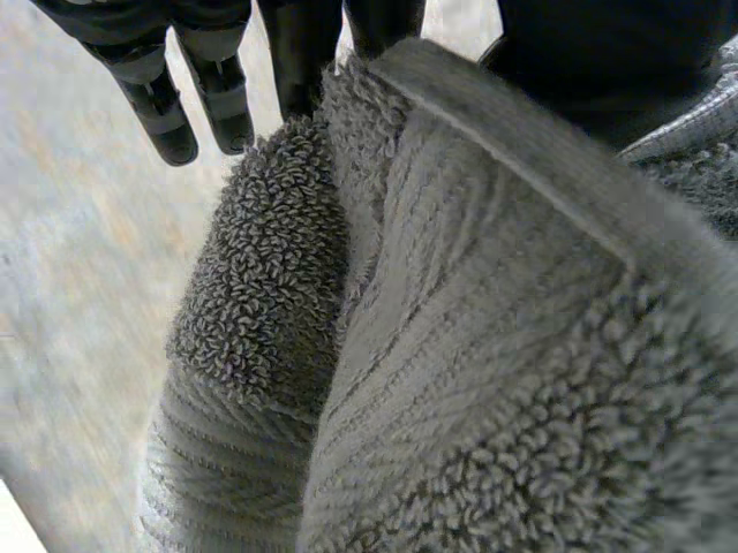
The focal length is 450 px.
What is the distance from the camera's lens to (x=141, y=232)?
2.029ft

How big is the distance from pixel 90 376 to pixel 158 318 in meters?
0.114

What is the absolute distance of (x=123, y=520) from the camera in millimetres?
613

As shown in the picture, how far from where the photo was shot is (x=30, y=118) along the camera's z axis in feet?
1.913

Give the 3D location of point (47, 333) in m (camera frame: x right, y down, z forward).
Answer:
(-0.425, 0.070, 0.591)

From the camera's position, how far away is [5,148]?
57.7cm

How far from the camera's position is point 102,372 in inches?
23.90

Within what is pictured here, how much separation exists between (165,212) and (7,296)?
0.731 feet

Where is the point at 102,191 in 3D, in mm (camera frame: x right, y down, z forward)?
(-361, -120, 606)

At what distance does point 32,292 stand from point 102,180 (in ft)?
0.562

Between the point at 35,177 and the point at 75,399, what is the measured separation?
297mm

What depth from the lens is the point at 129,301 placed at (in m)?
0.615

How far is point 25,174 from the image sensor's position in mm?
583

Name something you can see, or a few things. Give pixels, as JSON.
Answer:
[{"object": "towel", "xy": [461, 345]}]

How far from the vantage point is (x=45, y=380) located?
0.590 metres
